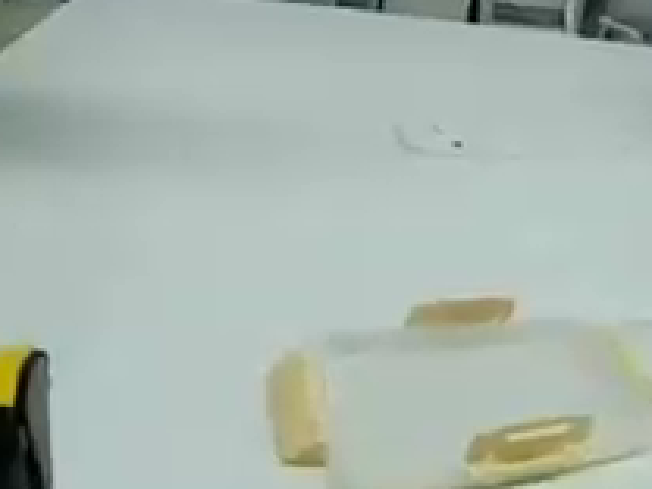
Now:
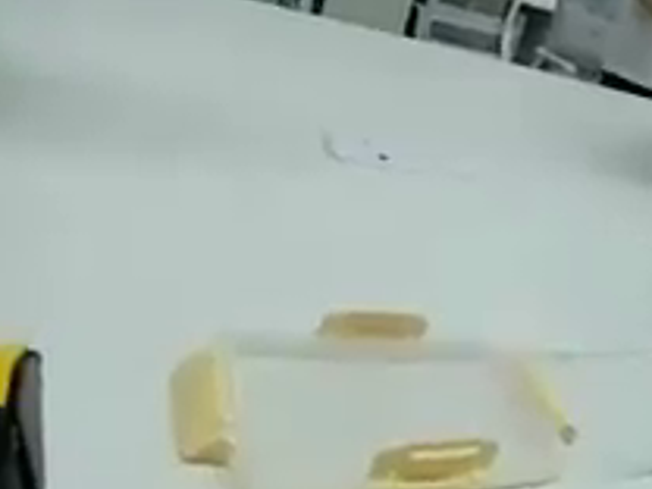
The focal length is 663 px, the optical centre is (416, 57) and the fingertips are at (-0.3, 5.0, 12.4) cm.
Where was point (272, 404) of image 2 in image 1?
[364, 399]
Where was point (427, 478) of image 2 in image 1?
[524, 457]
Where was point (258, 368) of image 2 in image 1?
[350, 366]
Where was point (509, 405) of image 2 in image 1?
[601, 379]
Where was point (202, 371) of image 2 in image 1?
[294, 375]
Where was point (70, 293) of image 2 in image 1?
[157, 313]
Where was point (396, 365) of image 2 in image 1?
[486, 348]
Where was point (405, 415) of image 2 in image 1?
[499, 398]
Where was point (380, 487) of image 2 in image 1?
[478, 471]
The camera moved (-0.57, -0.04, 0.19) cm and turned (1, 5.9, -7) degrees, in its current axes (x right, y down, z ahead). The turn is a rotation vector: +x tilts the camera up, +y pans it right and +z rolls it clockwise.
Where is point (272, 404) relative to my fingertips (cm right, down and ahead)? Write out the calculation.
Match in image 1: (364, 399)
Lens distortion: too large to triangulate
Depth ≈ 28.5 cm
Right of the camera ≈ -7.0 cm
Down from the camera ≈ 16.8 cm
Offset = (right, down, depth) − fingertips = (-7.0, 16.8, 28.5) − (-0.3, 5.0, 12.4) = (-6.7, 11.8, 16.1) cm
Between the fingers? no
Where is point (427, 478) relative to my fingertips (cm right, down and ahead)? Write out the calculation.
Match in image 1: (524, 457)
Lens distortion: too large to triangulate
Depth ≈ 24.8 cm
Right of the camera ≈ 0.5 cm
Down from the camera ≈ 18.4 cm
Offset = (right, down, depth) − fingertips = (0.5, 18.4, 24.8) − (-0.3, 5.0, 12.4) = (0.8, 13.4, 12.4) cm
Between the fingers? no
